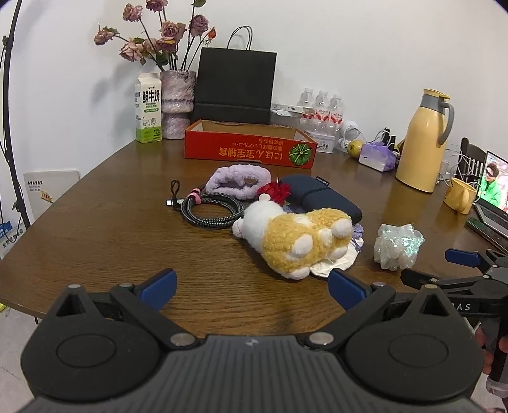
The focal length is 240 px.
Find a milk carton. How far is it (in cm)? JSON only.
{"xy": [147, 88], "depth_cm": 60.9}
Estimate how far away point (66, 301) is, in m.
0.068
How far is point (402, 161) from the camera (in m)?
0.612
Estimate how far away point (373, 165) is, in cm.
69.4
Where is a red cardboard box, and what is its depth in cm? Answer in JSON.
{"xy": [209, 139], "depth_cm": 53.6}
